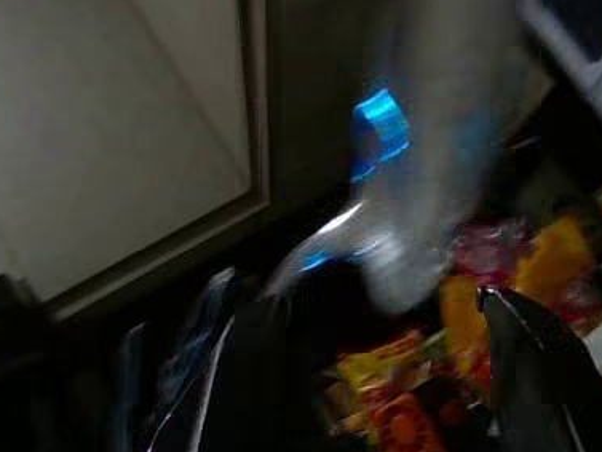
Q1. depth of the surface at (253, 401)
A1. approximately 0.08 m

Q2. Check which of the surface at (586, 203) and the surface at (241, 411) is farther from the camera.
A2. the surface at (586, 203)

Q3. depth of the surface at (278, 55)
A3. approximately 1.06 m

